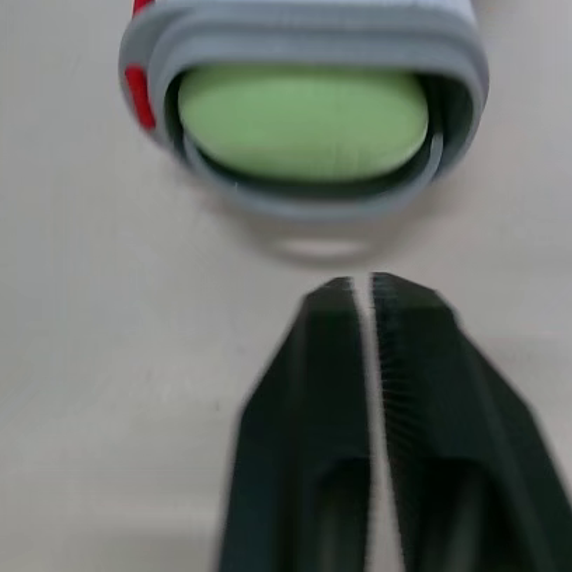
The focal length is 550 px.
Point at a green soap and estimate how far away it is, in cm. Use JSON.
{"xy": [290, 124], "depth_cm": 10.2}
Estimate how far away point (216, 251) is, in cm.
13.5
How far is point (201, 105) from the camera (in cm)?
10.2
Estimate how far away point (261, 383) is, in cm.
7.3
